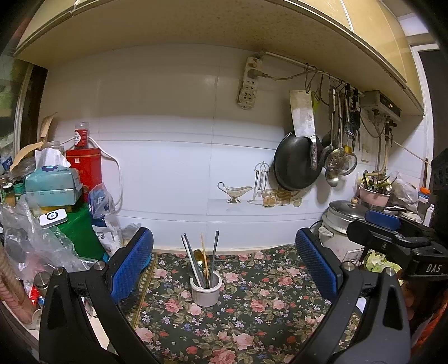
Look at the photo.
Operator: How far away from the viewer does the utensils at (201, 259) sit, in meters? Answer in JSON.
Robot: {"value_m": 0.483}
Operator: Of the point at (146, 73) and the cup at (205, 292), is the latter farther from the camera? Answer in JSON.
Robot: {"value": false}
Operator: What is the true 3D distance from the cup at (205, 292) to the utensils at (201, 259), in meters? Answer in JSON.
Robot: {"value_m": 0.111}
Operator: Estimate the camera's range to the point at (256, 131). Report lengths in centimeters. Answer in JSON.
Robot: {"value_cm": 59.9}
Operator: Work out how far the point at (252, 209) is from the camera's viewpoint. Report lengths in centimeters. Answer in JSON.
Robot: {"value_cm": 66.6}
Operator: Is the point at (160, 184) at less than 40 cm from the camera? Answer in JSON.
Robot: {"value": false}
